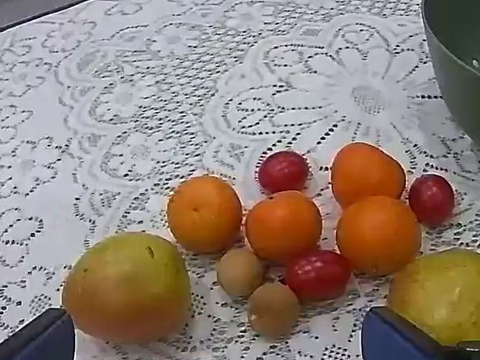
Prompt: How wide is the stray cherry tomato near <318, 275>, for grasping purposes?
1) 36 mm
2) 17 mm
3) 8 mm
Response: 1

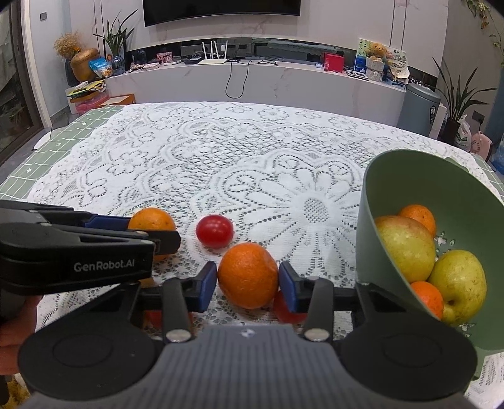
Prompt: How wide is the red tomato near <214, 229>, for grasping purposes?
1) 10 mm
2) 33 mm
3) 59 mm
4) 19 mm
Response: 2

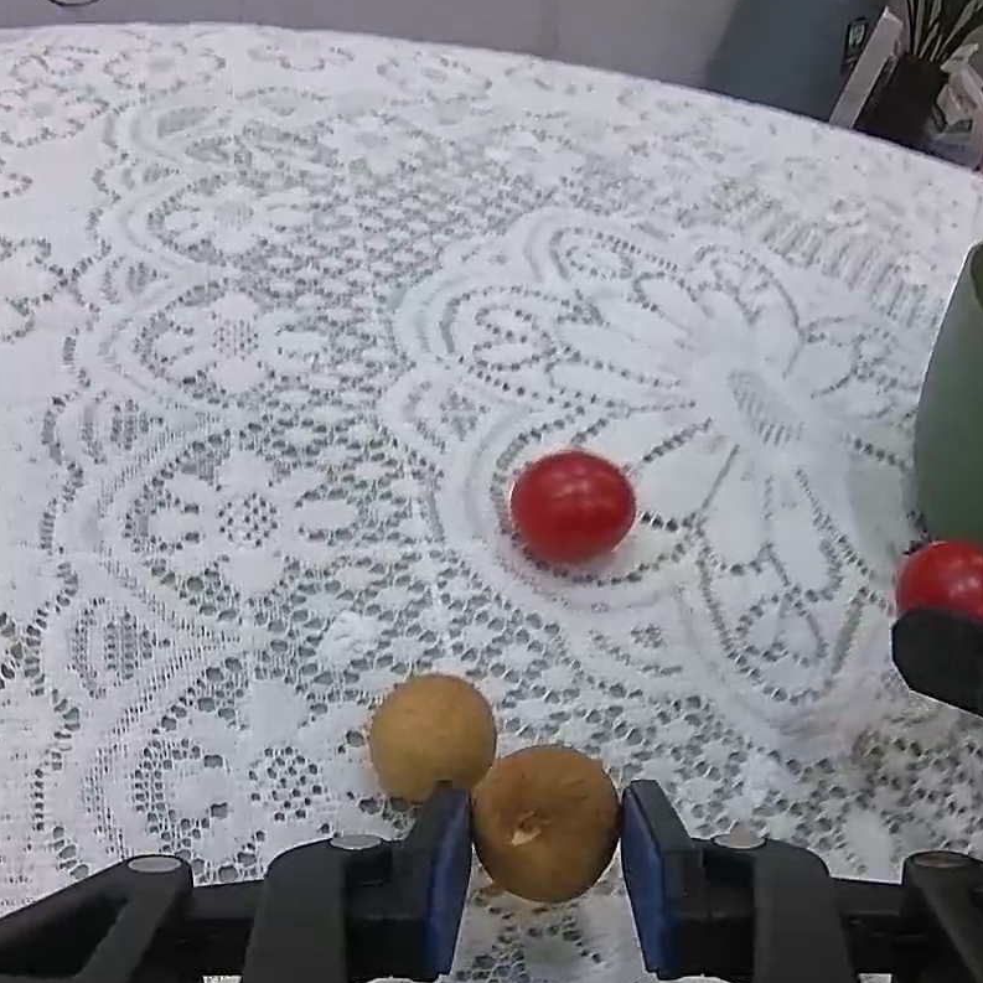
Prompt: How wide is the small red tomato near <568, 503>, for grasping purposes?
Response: 33 mm

